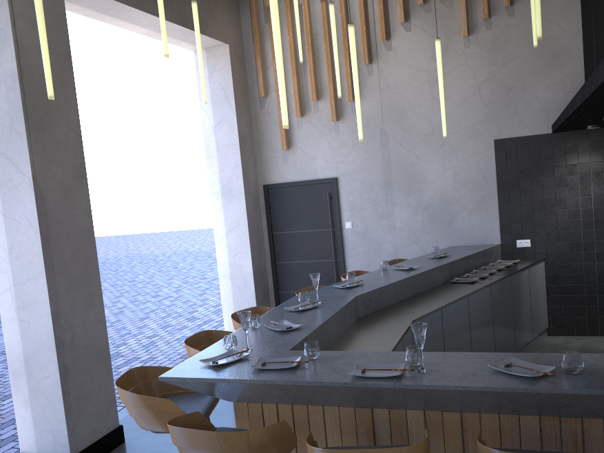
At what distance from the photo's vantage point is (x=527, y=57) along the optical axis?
688cm

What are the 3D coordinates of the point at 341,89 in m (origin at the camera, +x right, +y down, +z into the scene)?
(0.49, -1.70, 7.62)

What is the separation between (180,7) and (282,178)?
248 cm

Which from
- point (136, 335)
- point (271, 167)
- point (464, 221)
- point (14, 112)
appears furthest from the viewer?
point (136, 335)

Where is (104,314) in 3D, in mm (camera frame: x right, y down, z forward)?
(-1643, 735, 5010)

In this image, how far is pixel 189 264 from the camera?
18.0m

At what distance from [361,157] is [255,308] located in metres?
3.17

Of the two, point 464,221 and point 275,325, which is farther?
point 464,221

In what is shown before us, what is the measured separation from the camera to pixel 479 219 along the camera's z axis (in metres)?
7.23

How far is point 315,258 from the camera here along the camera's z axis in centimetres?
796

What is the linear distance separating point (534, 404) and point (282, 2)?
6.38 metres

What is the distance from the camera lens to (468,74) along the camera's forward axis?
23.3 feet

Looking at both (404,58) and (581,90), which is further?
(404,58)

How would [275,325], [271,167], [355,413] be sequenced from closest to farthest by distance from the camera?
[355,413] < [275,325] < [271,167]

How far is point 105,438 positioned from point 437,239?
4.40 metres

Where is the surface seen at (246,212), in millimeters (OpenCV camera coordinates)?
(-701, -178, 7743)

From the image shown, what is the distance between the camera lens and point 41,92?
453 centimetres

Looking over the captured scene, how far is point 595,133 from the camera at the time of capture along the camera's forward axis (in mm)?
6722

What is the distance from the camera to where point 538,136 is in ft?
22.7

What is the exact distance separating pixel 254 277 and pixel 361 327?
11.2 feet

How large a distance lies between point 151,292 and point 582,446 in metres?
11.7

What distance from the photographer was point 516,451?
2.55 m
